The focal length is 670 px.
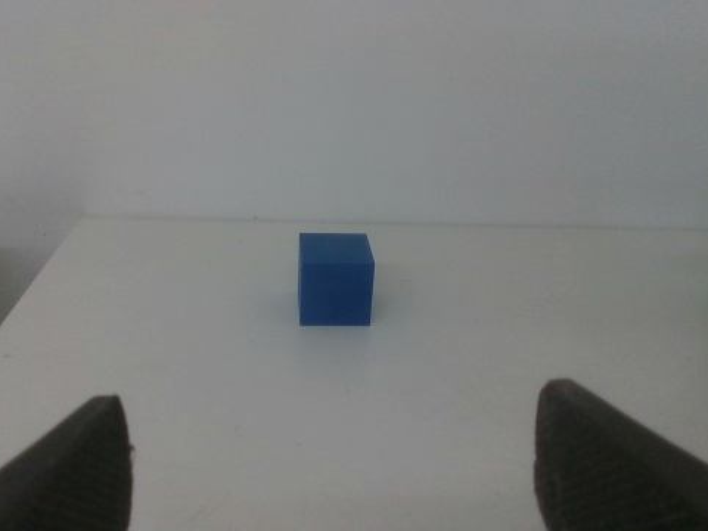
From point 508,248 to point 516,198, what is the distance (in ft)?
0.191

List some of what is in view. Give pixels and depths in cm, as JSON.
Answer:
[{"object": "blue cube", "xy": [335, 278], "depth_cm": 46.7}]

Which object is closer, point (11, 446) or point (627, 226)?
point (11, 446)

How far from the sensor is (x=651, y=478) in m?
0.086

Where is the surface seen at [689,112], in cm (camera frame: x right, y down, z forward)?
(30.2, -13.8, 62.4)

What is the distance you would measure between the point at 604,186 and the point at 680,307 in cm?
15.7

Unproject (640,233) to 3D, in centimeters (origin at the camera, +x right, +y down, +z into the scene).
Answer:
(27.6, -3.1, 66.4)

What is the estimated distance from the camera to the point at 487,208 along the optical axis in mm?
656

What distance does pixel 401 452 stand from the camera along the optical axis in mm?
374

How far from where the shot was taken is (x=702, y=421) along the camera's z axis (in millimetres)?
412

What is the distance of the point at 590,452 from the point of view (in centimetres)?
10.0

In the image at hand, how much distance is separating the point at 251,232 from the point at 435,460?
0.327 meters

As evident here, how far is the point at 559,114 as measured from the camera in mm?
618

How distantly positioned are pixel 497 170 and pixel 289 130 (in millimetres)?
199

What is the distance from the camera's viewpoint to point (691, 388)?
0.443 meters

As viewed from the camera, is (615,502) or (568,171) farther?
(568,171)

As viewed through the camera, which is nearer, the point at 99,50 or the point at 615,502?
the point at 615,502

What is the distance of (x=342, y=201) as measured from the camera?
25.28 inches
